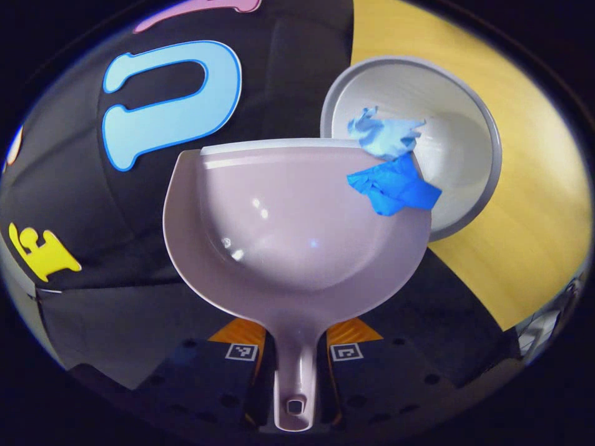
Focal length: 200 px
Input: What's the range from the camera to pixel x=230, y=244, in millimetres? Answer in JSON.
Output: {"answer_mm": 155}
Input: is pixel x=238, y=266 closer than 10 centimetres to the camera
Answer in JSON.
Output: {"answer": false}
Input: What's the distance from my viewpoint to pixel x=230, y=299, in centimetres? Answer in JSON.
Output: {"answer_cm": 11.7}
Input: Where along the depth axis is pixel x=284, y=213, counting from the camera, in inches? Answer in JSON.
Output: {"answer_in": 6.1}
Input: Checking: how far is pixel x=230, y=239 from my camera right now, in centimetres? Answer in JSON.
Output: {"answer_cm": 15.6}
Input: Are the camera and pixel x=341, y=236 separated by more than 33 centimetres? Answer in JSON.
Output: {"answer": false}
